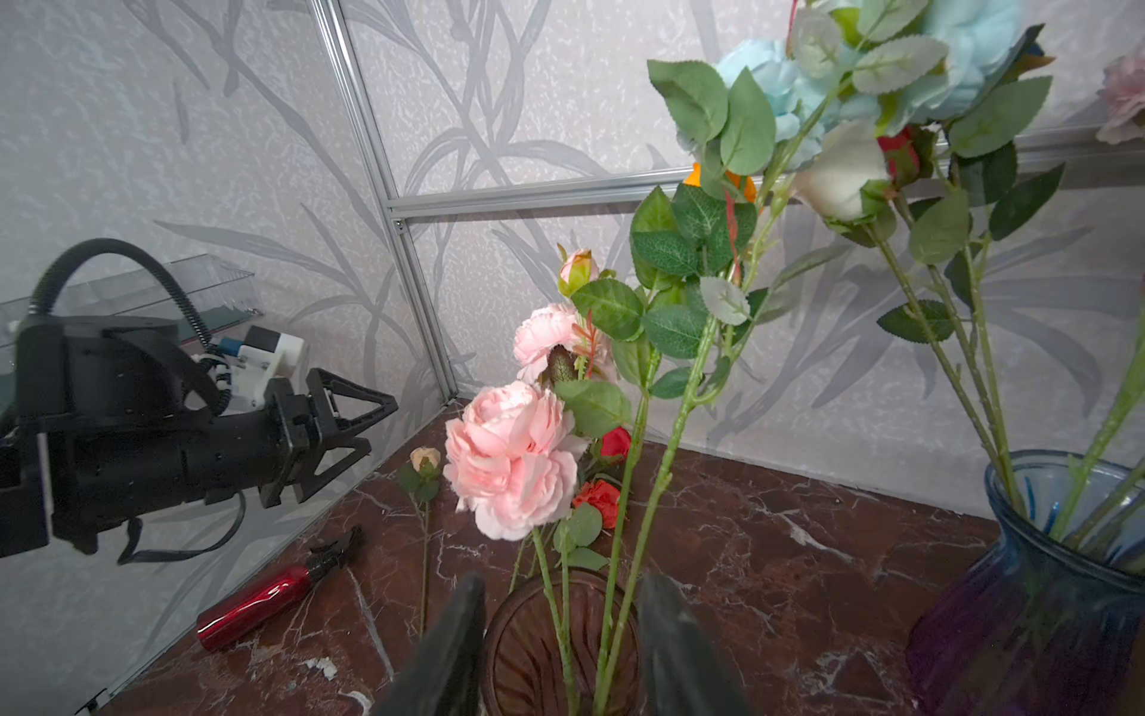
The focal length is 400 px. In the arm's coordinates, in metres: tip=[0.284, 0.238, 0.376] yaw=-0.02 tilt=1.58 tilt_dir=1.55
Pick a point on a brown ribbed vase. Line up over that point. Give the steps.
Brown ribbed vase: pixel (538, 651)
Where the gripper would land: below the image
Gap right in the image ≈ -0.044 m
Gap up in the image ≈ 0.097 m
Image right, in the arm's axes = (cos(yaw), sin(yaw)) = (cos(-0.02), sin(-0.02)) = (1.000, -0.020)
Image up, in the arm's axes = (-sin(yaw), cos(yaw)) = (0.020, 1.000)
Move = gap right · image right + gap up · image up = -0.044 · (1.000, -0.020) + 0.097 · (0.020, 1.000) = (-0.042, 0.098) m
New position = tip + move = (0.284, 0.238) + (-0.042, 0.098) = (0.242, 0.336) m
Length of the move = √((-0.042)² + 0.098²) = 0.107 m
Lined up to begin with (within 0.02 m)? 0.107 ≥ 0.02, so no
